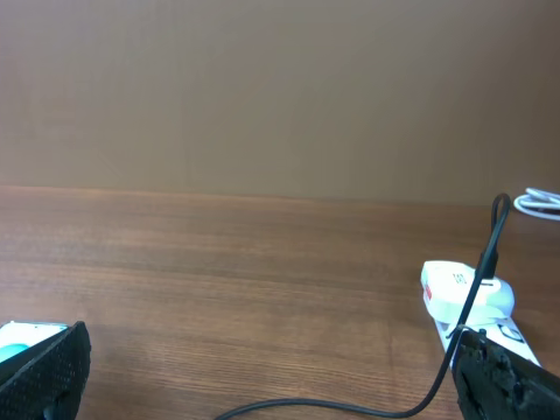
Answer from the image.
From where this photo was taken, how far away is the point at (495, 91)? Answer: Somewhere near 548 millimetres.
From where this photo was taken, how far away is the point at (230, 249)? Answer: Somewhere near 492 millimetres.
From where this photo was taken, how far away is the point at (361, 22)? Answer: Somewhere near 524 millimetres.
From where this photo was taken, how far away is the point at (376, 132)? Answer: Somewhere near 588 millimetres.
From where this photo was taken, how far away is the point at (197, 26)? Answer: Somewhere near 544 millimetres.
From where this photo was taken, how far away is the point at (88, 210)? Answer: Somewhere near 590 millimetres.
